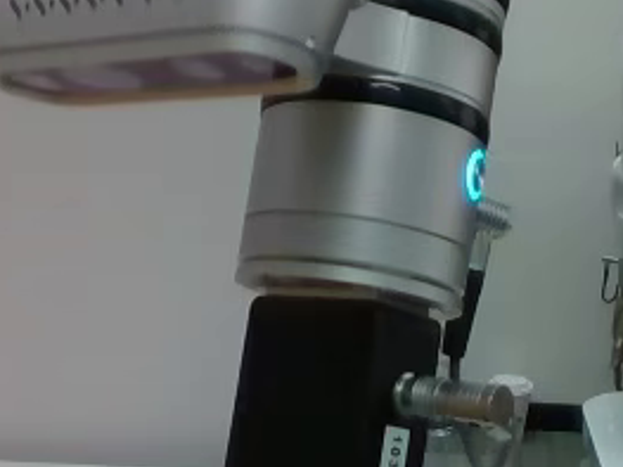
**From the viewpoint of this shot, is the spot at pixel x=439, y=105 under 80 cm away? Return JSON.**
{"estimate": true}

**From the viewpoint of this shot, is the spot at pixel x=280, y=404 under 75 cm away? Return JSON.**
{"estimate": true}

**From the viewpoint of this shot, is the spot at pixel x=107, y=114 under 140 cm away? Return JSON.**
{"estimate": true}

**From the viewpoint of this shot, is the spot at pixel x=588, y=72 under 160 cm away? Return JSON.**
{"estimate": false}

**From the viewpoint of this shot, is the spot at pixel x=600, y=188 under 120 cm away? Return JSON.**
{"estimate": false}

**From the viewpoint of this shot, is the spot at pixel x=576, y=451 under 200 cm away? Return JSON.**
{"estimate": false}

